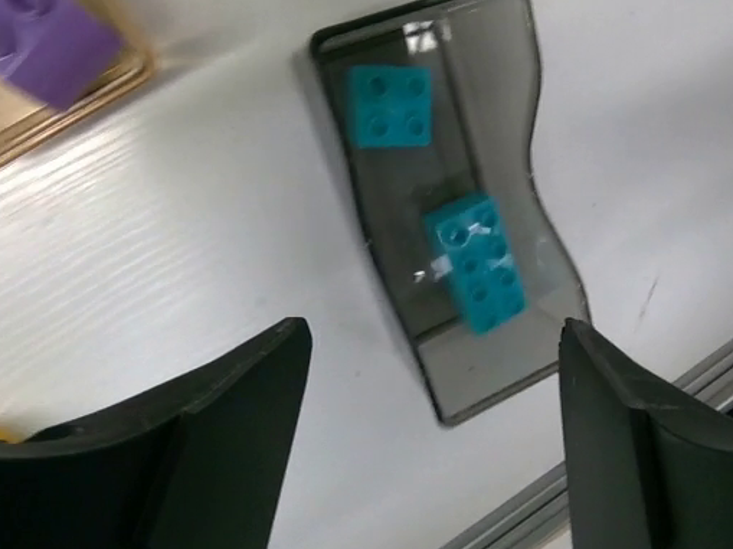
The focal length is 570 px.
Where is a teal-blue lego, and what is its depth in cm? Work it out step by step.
Position in the image: (389, 113)
Edges: (349, 106), (431, 106)
Size in pixels = 431 - 349 = 82 px
Physical size ≈ 3.5 cm
Distance from the camera = focal length * physical size / size in pixels = 570 * 3.5 / 82 = 24.3 cm
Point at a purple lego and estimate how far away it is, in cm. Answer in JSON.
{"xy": [46, 48], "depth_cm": 16.8}
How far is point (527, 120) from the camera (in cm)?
28.2
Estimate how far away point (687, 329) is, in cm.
37.4
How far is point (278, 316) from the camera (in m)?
0.262
